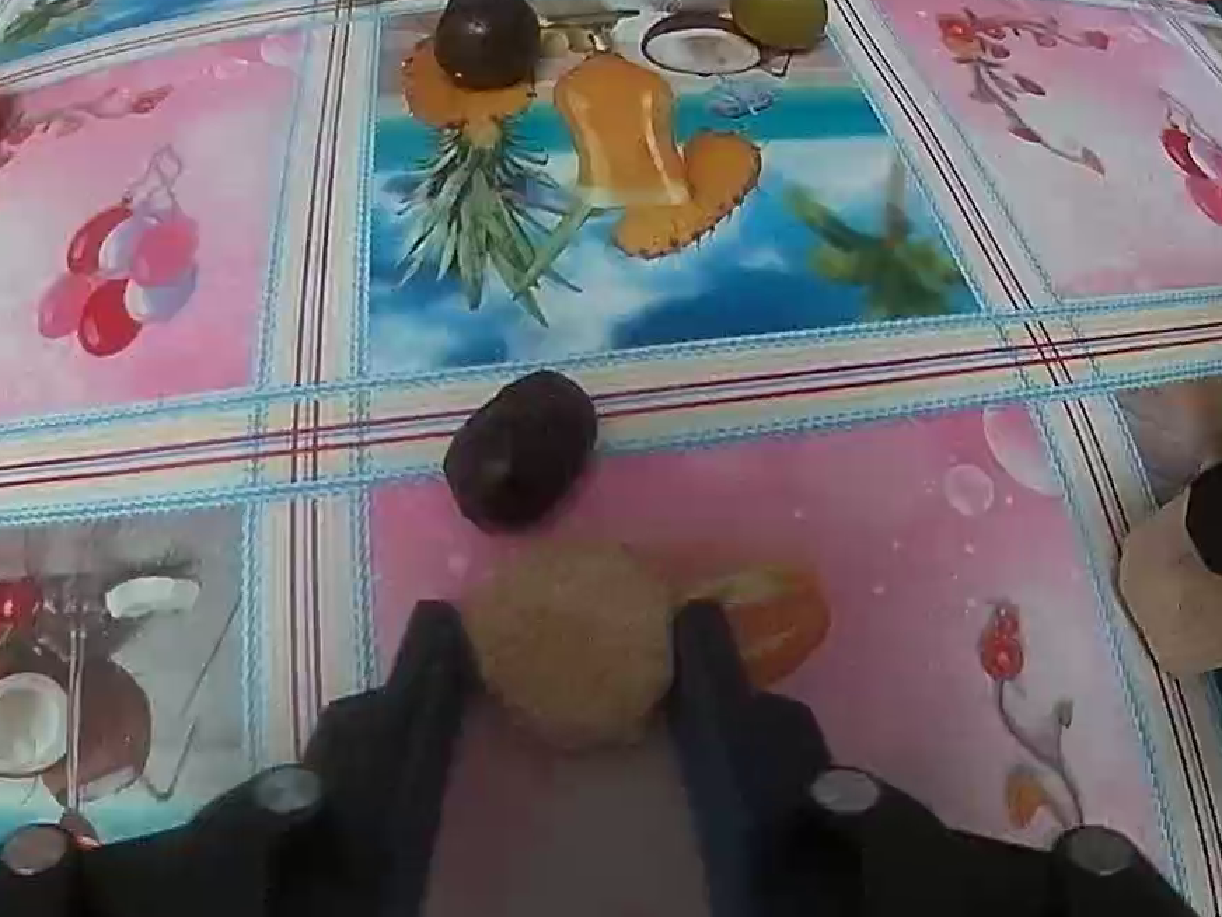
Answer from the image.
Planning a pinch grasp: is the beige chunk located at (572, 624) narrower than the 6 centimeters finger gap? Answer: yep
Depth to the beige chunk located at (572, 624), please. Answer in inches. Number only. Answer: 4.4
